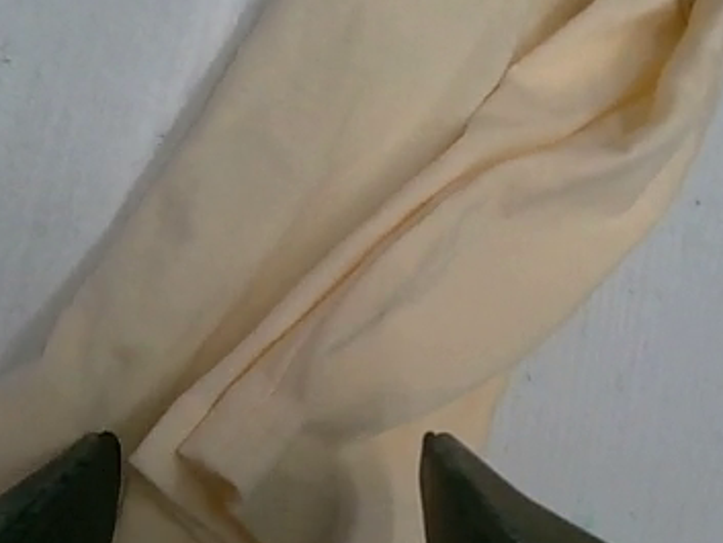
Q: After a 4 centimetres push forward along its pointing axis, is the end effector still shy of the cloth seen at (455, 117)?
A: yes
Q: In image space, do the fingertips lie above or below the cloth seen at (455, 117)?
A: below
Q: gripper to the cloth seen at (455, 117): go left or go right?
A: right
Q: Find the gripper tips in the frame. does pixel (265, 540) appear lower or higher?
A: lower
